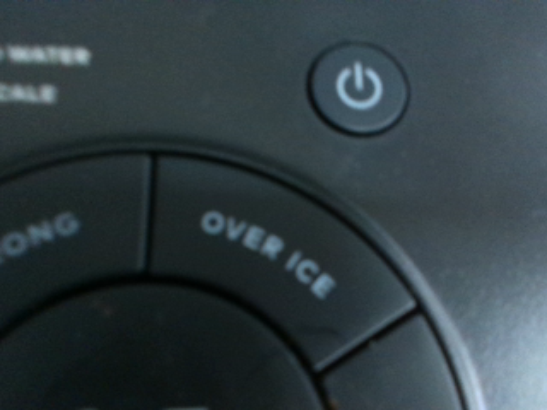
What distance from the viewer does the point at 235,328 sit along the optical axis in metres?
0.052

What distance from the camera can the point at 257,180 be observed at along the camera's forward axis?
5.7 centimetres

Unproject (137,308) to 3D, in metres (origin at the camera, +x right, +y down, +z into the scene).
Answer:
(-0.014, 0.010, 0.052)

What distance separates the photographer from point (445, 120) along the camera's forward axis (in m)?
0.063

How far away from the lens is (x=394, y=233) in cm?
5.8

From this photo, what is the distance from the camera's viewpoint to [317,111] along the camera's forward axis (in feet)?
0.201

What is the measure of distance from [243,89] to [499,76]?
3.2 centimetres

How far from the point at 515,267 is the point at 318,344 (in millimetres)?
24

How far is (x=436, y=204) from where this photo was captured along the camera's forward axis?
0.060m

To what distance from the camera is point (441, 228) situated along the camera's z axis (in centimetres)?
5.9

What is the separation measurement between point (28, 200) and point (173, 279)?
0.055 feet

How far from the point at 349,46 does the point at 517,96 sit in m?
0.022

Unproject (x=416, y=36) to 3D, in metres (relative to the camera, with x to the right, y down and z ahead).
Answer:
(0.017, -0.021, 0.066)

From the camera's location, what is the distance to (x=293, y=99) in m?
0.061

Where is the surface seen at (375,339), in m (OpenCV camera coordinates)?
(0.010, 0.014, 0.054)

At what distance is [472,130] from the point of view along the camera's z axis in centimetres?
6.3
